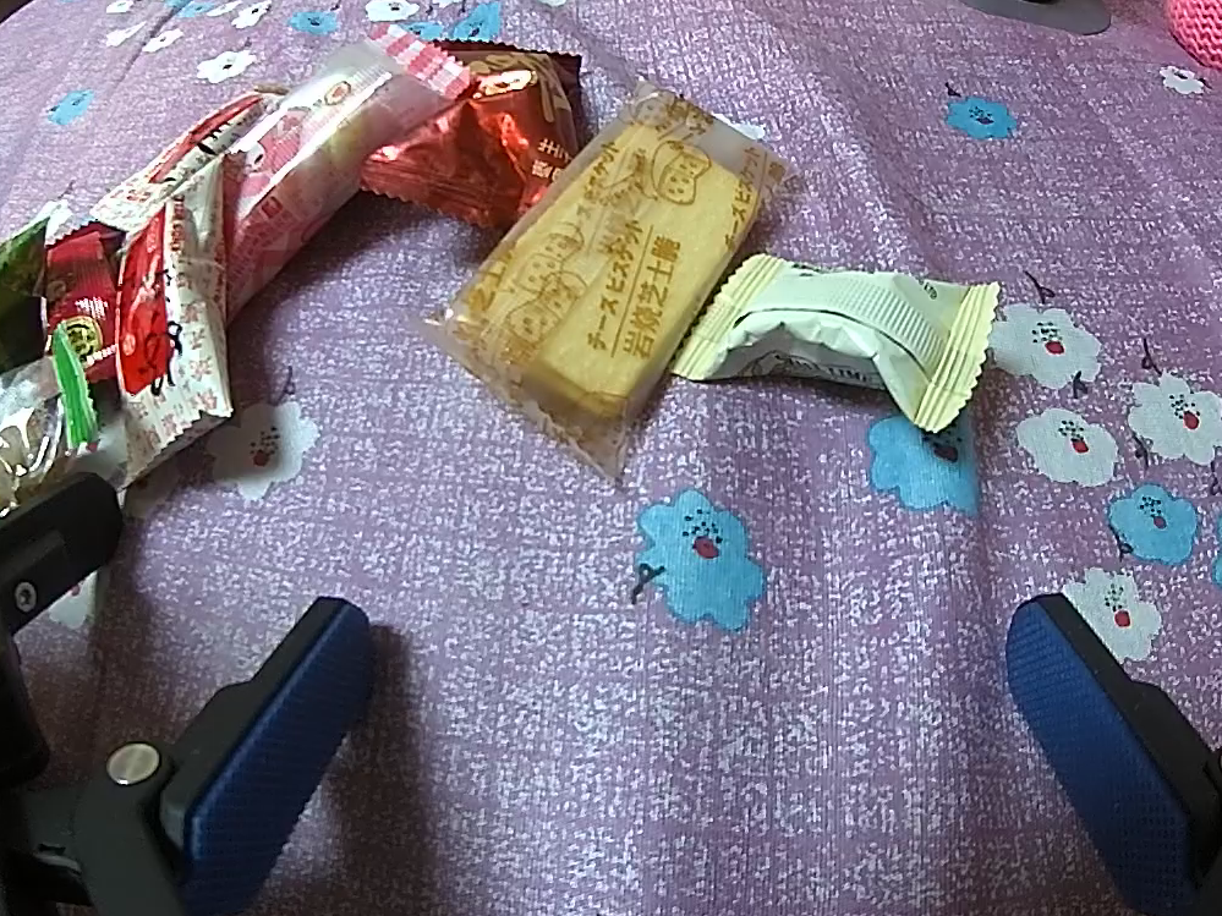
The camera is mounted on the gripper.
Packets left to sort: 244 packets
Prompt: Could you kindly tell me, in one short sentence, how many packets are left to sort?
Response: There are 244 packets left to sort.

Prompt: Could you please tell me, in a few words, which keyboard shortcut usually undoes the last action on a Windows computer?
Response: Ctrl + Z

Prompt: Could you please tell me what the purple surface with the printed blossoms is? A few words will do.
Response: A floral tablecloth or fabric

Prompt: Measured side to side, is the biscuit packet at (x=622, y=285) larger than 3.4 inches?
Response: no

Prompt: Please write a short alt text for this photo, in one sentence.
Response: A gripper with two open fingers faces an assortment of wrapped snacks on a patterned cloth.

Prompt: Tell me how far into the scene the biscuit packet at (x=622, y=285) sits, measured from the camera. Round it.
Response: The biscuit packet at (x=622, y=285) lies at roughly 5 inches from the camera.

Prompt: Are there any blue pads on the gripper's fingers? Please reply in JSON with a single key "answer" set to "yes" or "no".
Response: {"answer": "yes"}

